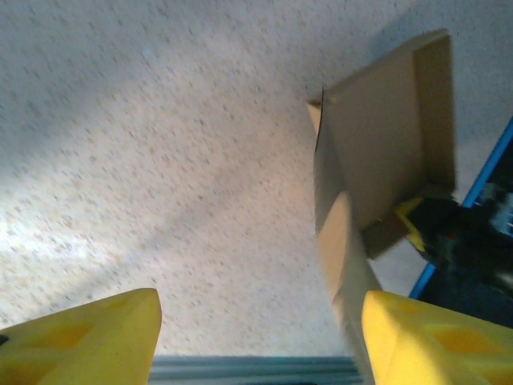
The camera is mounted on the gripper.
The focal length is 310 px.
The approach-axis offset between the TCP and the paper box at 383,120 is 28.0 cm.
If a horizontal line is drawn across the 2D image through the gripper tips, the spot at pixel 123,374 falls below it.
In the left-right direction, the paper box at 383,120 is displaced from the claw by 13.5 cm to the right.
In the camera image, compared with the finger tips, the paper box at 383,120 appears higher.
